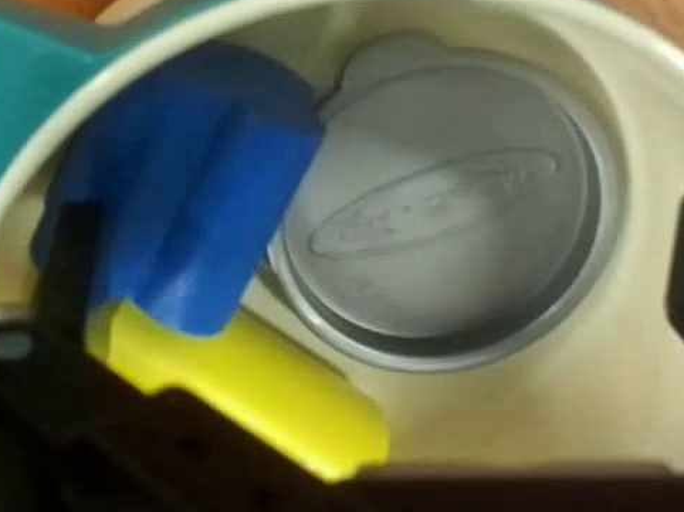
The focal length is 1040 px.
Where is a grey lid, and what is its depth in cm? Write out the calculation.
Pixel: (439, 248)
Edges: (394, 367), (508, 58)
Size in the image = sqrt((508 - 394)^2 + (367 - 58)^2) = 329 px
Real size ≈ 6.5 cm
Depth = focal length * real size / size in the image = 1040 * 6.5 / 329 = 20.5 cm
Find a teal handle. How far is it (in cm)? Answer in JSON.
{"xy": [3, 57], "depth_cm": 15.1}
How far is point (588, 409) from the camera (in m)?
0.191
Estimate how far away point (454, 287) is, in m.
0.205
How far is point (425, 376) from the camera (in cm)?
20.9
